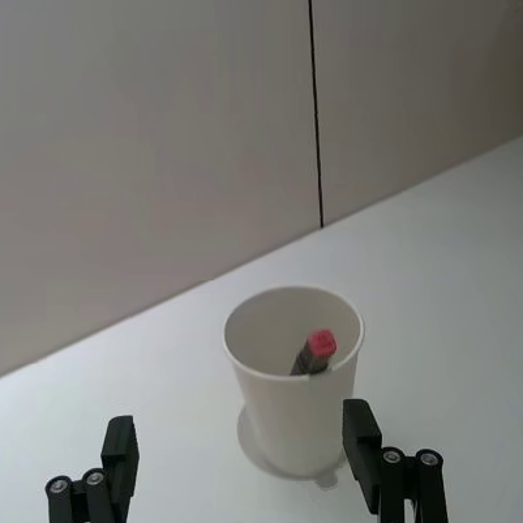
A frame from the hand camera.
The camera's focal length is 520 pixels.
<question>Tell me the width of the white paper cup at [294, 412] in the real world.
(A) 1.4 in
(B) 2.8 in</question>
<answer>B</answer>
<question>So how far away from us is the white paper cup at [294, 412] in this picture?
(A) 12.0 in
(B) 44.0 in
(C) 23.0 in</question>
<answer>A</answer>
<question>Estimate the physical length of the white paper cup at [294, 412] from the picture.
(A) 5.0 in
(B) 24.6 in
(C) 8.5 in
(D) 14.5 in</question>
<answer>A</answer>
